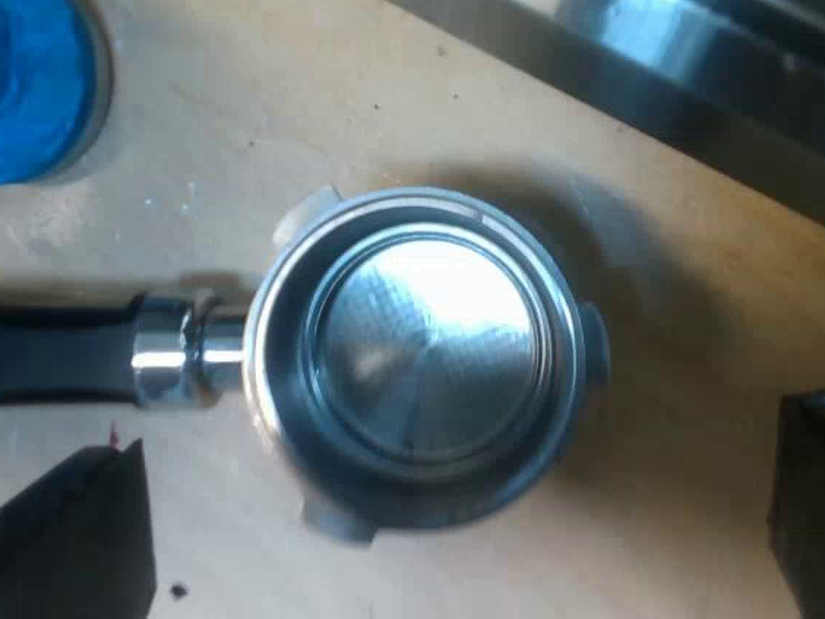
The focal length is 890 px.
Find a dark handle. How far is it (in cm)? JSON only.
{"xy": [21, 354], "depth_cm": 18.6}
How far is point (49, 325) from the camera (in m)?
0.186
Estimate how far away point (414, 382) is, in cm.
17.1
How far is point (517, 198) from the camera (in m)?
0.189
